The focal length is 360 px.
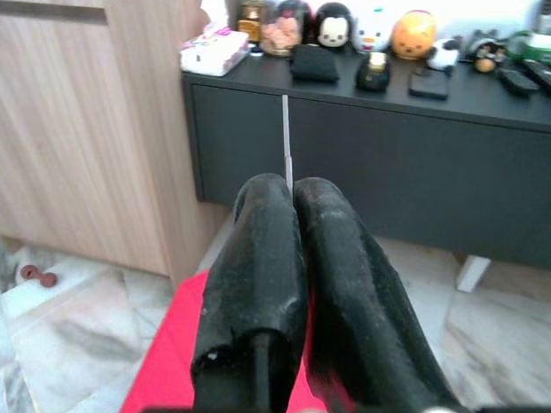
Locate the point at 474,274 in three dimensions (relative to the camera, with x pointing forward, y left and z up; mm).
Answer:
(934, -519, -177)

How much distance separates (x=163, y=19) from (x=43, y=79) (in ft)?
0.757

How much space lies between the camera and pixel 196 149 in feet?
2.668

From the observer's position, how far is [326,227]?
0.225ft

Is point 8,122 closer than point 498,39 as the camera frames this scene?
Yes

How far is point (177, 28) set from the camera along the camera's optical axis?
2.201 feet

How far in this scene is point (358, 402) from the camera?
62mm

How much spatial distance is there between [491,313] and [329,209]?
1053mm

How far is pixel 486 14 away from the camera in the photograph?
2.824 feet

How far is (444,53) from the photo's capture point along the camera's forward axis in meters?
0.782

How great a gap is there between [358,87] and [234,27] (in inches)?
16.17

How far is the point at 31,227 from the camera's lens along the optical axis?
909 millimetres

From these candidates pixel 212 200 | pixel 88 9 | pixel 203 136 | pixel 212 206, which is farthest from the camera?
pixel 212 206

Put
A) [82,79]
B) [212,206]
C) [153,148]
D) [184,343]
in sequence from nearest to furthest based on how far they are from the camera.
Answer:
[184,343], [82,79], [153,148], [212,206]

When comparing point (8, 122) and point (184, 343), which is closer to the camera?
point (184, 343)

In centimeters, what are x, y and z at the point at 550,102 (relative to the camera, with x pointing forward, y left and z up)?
(67.6, -52.3, 19.8)

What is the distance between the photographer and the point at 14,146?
0.733 metres

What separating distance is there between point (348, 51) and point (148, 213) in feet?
1.991

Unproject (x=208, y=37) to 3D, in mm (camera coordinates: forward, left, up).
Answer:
(707, 136, 339)

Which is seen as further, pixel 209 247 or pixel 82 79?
pixel 209 247

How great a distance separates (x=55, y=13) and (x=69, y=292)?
2.253ft

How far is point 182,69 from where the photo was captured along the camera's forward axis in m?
0.713

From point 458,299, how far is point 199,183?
749mm
